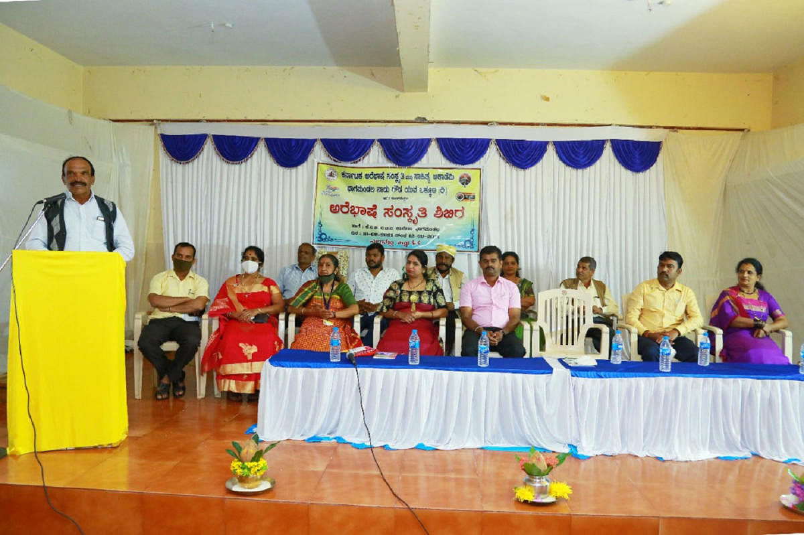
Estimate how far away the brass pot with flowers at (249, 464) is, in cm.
289.6
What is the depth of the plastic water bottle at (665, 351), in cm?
364.8
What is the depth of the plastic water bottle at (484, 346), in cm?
371.9
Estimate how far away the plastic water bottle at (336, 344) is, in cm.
376.4
